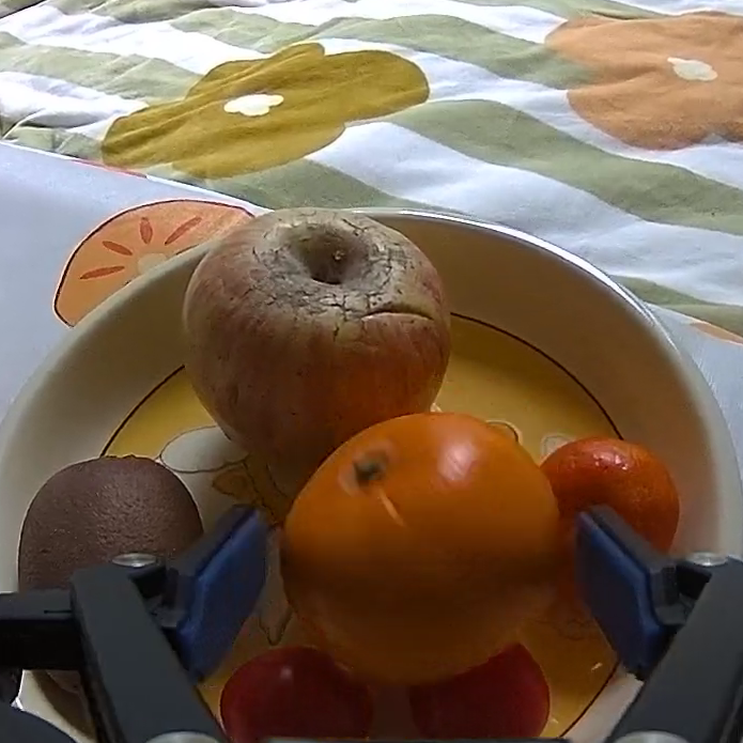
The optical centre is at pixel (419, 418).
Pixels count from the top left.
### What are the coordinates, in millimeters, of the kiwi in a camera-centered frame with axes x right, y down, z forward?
(-75, 42, 181)

